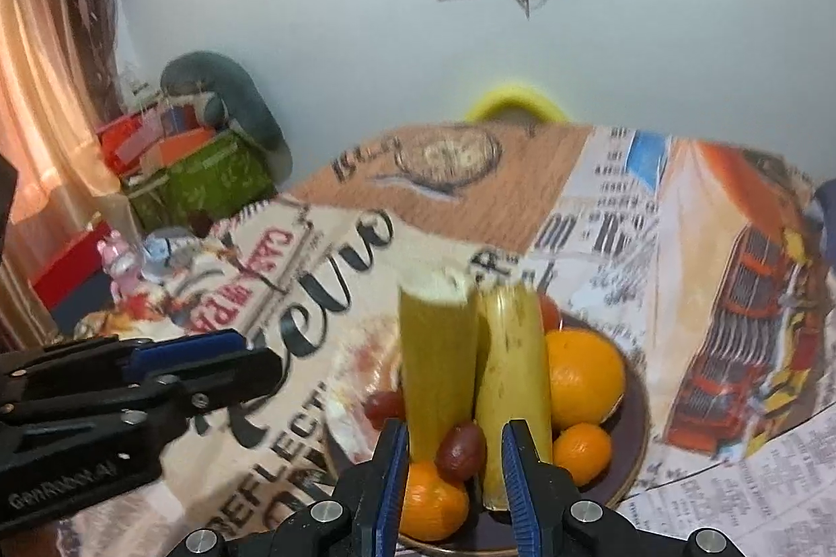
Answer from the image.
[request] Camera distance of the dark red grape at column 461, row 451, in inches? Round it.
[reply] That's 7 in.
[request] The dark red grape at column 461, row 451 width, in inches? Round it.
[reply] About 1 in.
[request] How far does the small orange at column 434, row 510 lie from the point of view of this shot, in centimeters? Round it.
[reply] Roughly 17 cm.
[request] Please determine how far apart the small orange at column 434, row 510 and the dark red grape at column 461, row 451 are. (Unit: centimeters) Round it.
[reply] About 3 cm, straight-line.
